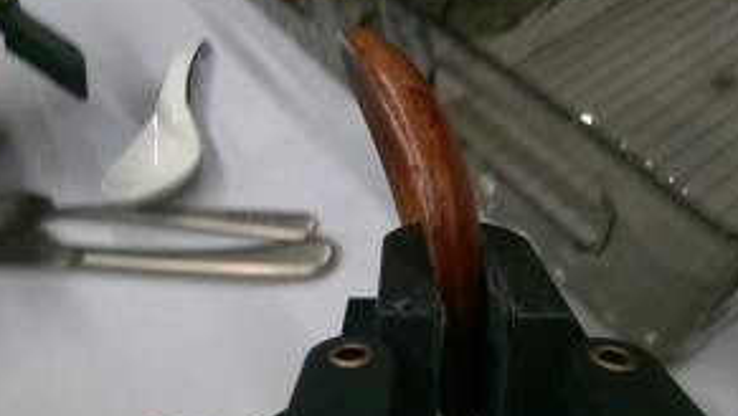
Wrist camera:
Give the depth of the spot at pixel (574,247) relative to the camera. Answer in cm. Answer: 17.4
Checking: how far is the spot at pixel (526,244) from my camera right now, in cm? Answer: 9.1
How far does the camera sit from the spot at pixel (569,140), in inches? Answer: 5.7
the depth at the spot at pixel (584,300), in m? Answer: 0.185
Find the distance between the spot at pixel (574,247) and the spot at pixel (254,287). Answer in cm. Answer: 12.1
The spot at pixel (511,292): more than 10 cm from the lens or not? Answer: No.
